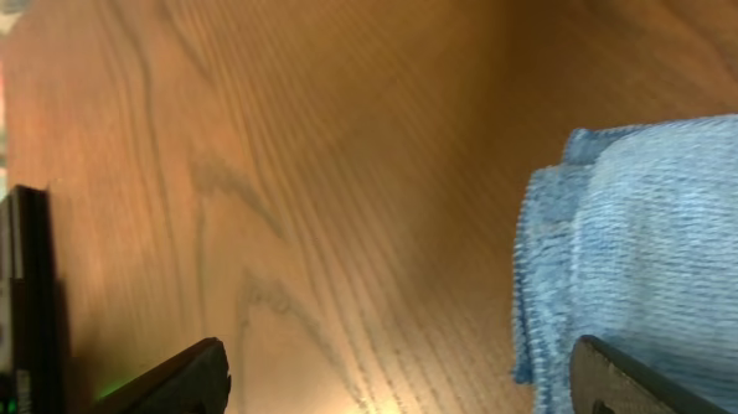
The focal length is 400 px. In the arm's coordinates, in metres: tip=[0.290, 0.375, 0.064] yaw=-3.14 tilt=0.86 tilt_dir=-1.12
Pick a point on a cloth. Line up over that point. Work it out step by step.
Cloth: pixel (654, 239)
Where the gripper would land: (477, 364)
Error right in the image ≈ 0.061 m
Error up in the image ≈ 0.033 m
Image right, in the arm's axes = (cos(yaw), sin(yaw)) = (cos(-3.14), sin(-3.14)) = (-1.000, -0.002)
Image up, in the arm's axes = (-sin(yaw), cos(yaw)) = (0.002, -1.000)
Move = error right · image right + error up · image up = 0.061 · (-1.000, -0.002) + 0.033 · (0.002, -1.000) = (-0.061, -0.033) m
Target = tip + move = (0.290, 0.375) + (-0.061, -0.033) = (0.229, 0.342) m
Length of the move = √((-0.061)² + (-0.033)²) = 0.069 m
Lined up before moving (within 0.02 m)? 0.069 ≥ 0.02, so no
